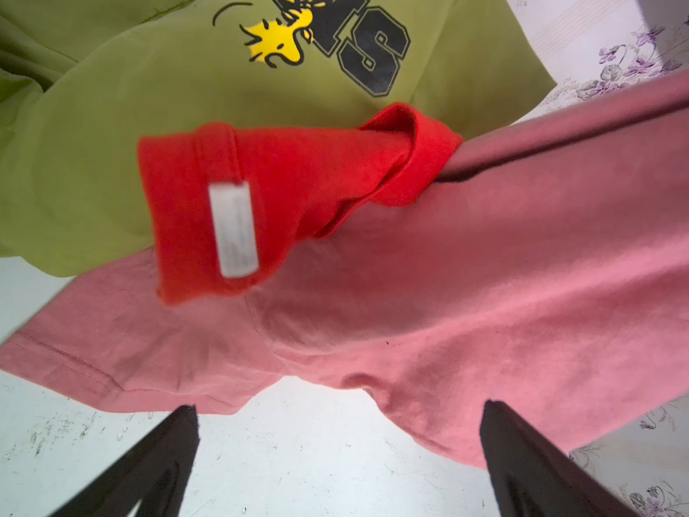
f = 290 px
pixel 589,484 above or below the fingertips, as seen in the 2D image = Below.
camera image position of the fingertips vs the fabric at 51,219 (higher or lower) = Lower.
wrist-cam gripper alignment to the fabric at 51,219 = Left: 16 centimetres / up: 3 centimetres.
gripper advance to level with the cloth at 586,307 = 4 centimetres.
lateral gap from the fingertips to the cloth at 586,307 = Right: 10 centimetres.
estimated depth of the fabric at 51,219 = 16 centimetres.
